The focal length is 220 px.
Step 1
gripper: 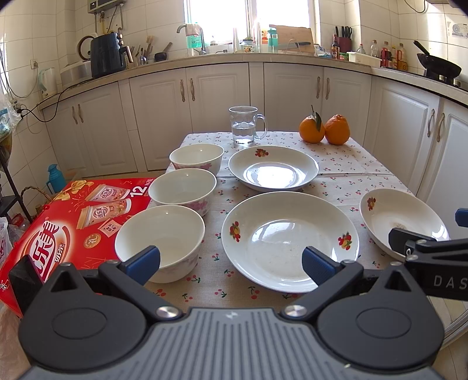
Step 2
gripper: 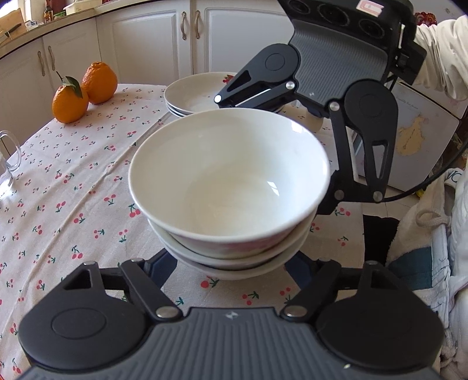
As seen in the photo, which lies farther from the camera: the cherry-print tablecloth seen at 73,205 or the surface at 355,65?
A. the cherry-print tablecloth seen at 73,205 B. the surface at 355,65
A. the cherry-print tablecloth seen at 73,205
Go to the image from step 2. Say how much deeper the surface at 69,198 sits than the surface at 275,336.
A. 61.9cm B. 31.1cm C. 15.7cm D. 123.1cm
C. 15.7cm
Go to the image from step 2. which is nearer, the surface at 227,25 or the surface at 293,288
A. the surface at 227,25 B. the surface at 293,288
B. the surface at 293,288
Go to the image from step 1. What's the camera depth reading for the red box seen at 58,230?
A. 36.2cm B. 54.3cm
A. 36.2cm
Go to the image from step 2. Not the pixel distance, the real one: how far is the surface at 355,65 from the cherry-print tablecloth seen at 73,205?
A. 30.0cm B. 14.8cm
A. 30.0cm
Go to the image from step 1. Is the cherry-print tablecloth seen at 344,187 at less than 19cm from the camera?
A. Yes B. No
B. No
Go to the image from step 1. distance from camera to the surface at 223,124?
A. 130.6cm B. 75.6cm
A. 130.6cm
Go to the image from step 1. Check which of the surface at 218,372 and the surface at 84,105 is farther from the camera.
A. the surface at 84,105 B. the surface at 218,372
A. the surface at 84,105
